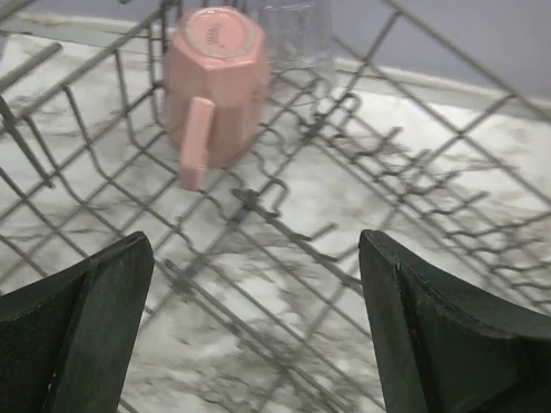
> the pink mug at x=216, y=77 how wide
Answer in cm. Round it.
About 8 cm, judging by the image.
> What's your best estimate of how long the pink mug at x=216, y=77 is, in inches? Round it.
I make the pink mug at x=216, y=77 about 5 in.
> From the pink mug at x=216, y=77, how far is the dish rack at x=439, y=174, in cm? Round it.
Close to 30 cm.
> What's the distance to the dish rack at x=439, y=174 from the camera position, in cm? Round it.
49 cm.
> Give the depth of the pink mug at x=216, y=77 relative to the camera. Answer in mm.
Maybe 293 mm.
